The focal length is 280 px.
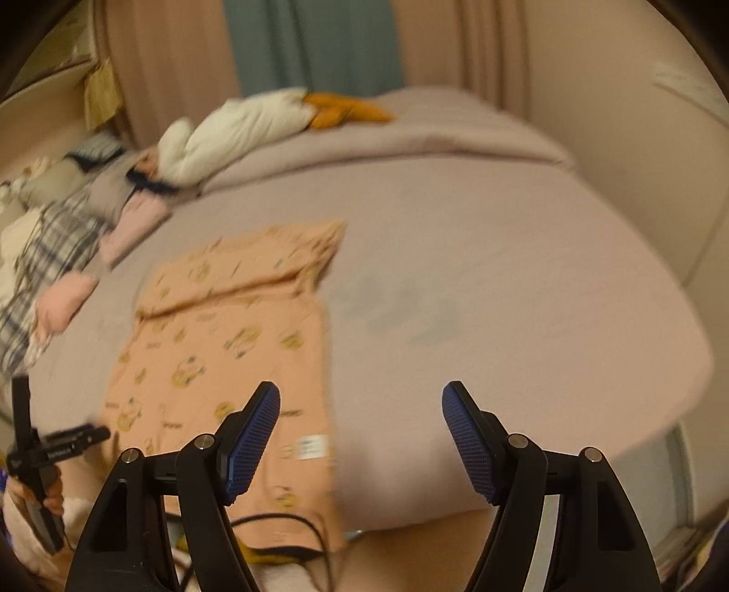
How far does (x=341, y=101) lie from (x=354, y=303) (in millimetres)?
799

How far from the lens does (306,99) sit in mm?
722

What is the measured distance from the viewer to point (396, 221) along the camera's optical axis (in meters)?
0.448

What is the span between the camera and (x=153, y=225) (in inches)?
24.39

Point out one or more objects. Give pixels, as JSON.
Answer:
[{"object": "black cable", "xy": [292, 517]}]

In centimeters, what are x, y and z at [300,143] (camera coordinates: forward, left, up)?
(65.3, 17.7, 46.3)

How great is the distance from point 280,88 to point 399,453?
1573 millimetres

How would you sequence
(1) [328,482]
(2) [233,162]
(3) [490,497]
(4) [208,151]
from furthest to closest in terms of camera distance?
(2) [233,162], (4) [208,151], (1) [328,482], (3) [490,497]

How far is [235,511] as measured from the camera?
0.190 metres

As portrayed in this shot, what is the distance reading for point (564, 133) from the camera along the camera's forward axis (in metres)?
0.874

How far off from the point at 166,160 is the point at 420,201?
74.4 cm

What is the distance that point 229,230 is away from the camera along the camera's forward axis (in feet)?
1.731

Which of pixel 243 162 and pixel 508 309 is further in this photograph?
pixel 243 162

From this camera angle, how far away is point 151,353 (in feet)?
1.070

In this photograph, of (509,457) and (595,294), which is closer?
(509,457)

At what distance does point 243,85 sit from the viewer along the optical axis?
1012mm

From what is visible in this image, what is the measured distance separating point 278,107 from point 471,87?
41.62 inches

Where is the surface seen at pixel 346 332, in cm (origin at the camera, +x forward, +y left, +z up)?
(31.1, 2.0, -2.2)
